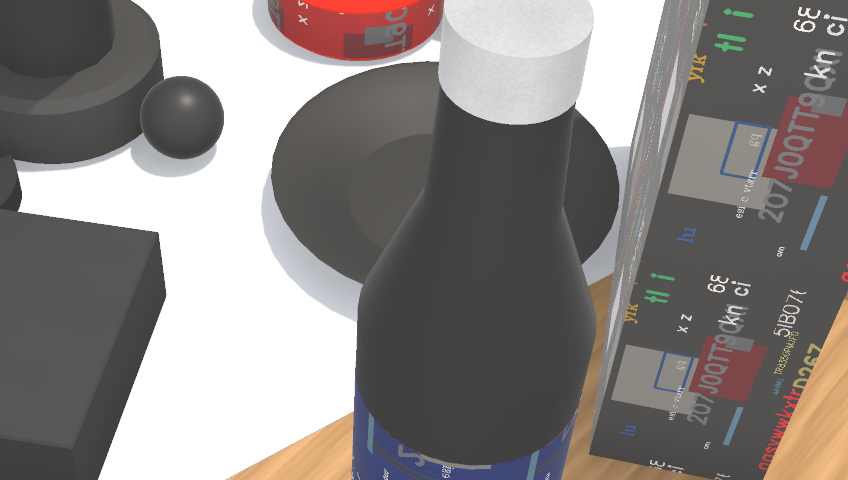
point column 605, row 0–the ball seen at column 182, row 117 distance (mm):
236
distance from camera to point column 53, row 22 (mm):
516
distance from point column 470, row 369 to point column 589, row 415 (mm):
186
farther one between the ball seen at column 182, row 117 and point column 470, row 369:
ball seen at column 182, row 117
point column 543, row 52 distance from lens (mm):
250
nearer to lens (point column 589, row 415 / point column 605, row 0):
point column 589, row 415
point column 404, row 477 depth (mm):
335
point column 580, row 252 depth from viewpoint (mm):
507
